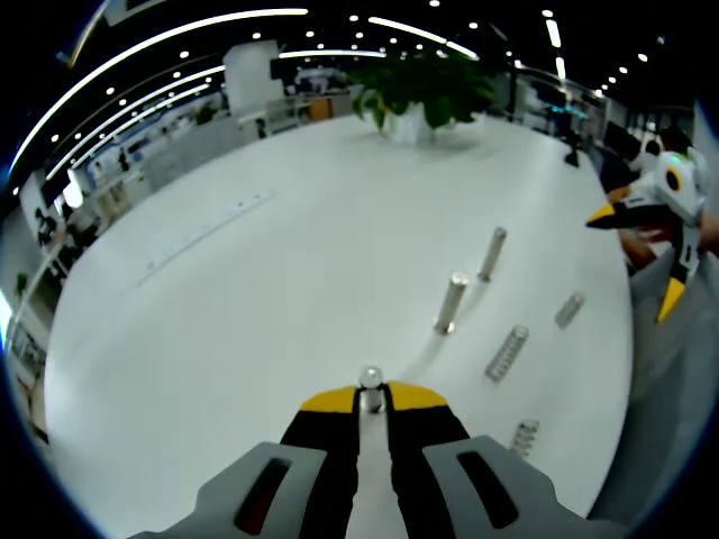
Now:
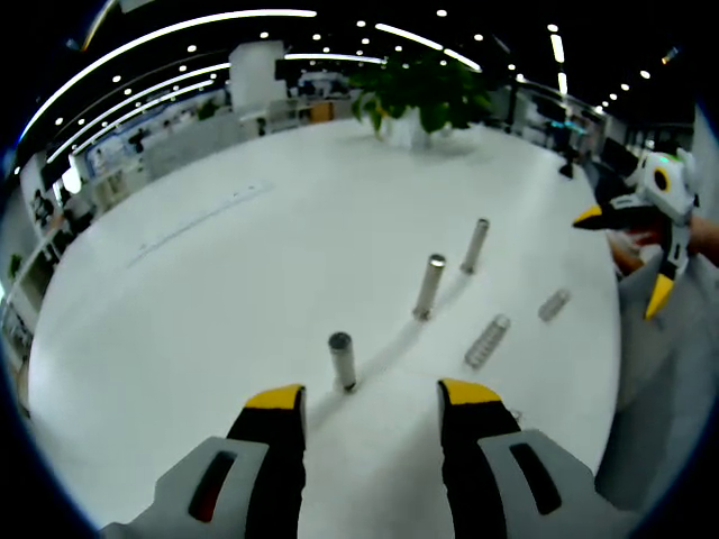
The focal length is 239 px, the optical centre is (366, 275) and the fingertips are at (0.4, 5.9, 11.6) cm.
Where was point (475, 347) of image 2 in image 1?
[496, 360]
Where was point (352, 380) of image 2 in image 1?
[379, 401]
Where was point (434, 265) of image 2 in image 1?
[455, 284]
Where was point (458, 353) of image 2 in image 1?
[479, 366]
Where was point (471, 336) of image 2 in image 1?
[490, 348]
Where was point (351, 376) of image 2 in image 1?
[378, 398]
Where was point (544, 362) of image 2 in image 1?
[560, 369]
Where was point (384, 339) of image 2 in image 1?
[408, 356]
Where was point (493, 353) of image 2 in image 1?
[513, 364]
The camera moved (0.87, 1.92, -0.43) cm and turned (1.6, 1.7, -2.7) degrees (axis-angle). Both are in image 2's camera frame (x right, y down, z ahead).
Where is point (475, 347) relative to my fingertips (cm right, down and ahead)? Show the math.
In image 1: (496, 360)
Lens distortion: too large to triangulate
Depth: about 15.9 cm
Right of the camera: about 8.2 cm
Down from the camera: about 5.4 cm
From the fingertips = (right, down, depth) - fingertips = (8.2, 5.4, 15.9) - (0.4, 5.9, 11.6) = (7.8, -0.5, 4.3) cm
Between the fingers? no
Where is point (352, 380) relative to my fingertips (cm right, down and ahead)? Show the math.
In image 1: (379, 401)
Lens distortion: too large to triangulate
Depth: about 13.6 cm
Right of the camera: about -0.9 cm
Down from the camera: about 6.4 cm
From the fingertips = (right, down, depth) - fingertips = (-0.9, 6.4, 13.6) - (0.4, 5.9, 11.6) = (-1.3, 0.5, 2.0) cm
Between the fingers? no
